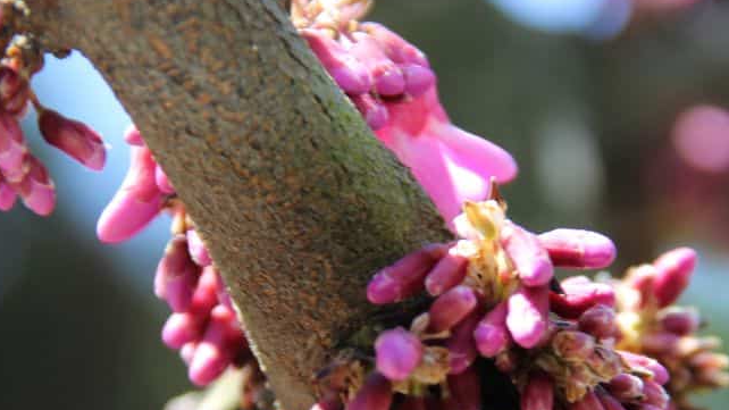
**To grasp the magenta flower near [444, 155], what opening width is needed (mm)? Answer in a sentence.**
The physical width of the magenta flower near [444, 155] comes out to 7 mm.

